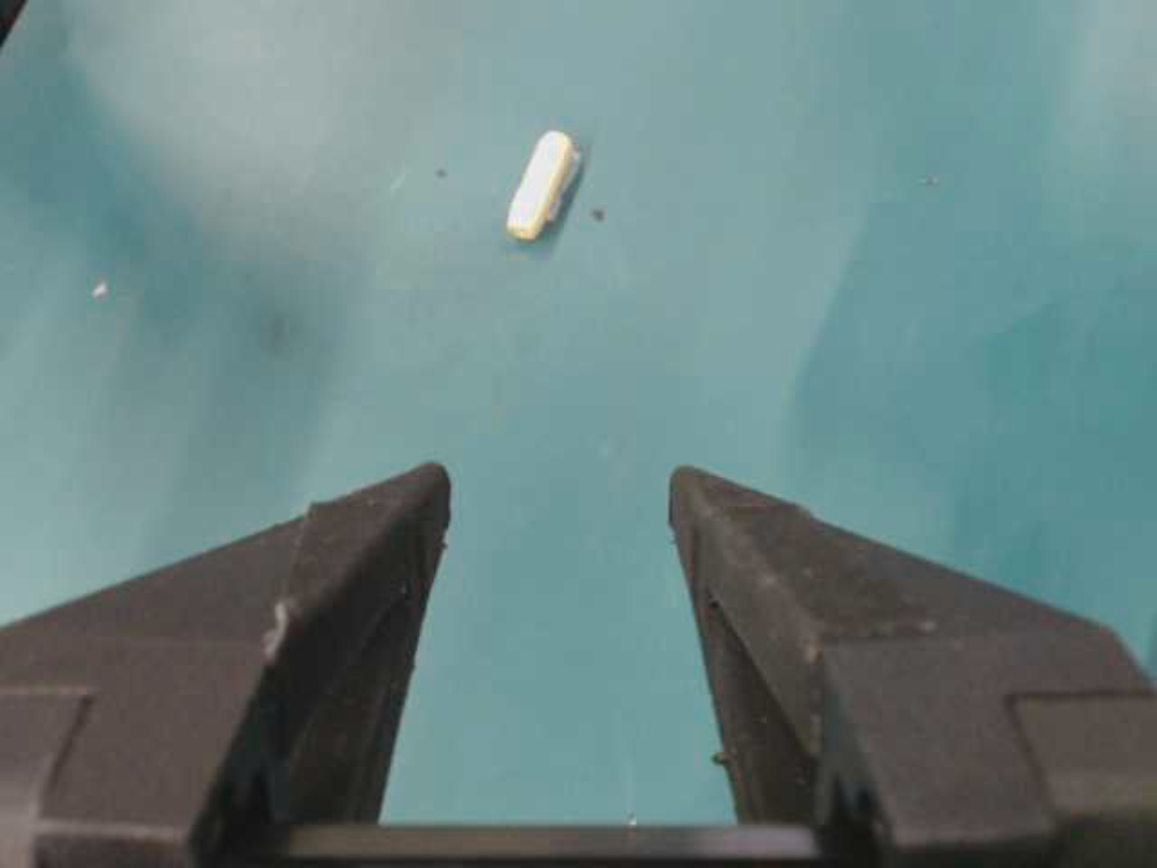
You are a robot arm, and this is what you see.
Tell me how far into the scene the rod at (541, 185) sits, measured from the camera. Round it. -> Somewhere near 26 cm.
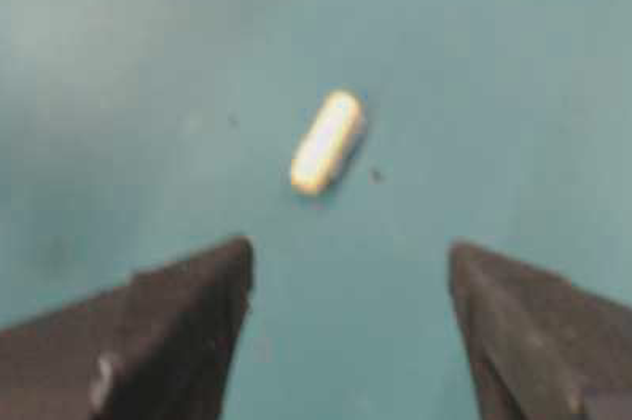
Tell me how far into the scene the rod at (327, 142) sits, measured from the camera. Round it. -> Somewhere near 24 cm.
